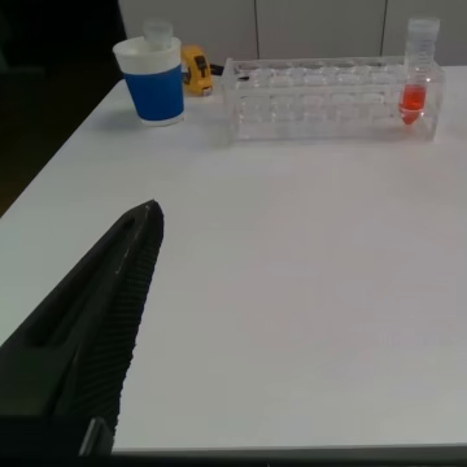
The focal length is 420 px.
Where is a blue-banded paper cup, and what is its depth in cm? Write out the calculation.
Position in the image: (151, 66)
Edge pixels: (146, 42), (152, 125)
Apparent span = √((152 − 146)² + (125 − 42)²) = 83 px
Real span ≈ 10.0 cm
Distance = focal length × real span / apparent span = 420 × 10.0 / 83 = 50.6 cm
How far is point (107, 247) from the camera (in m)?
0.095
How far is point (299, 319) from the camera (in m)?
0.282
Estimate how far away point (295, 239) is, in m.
0.347
